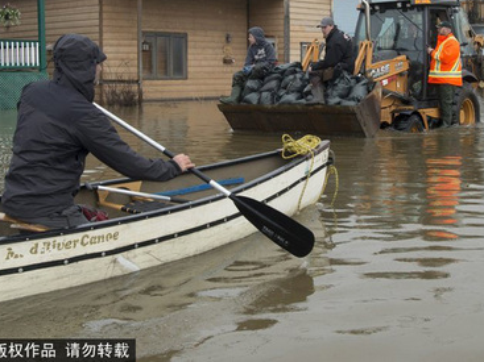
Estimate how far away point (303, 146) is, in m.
8.289
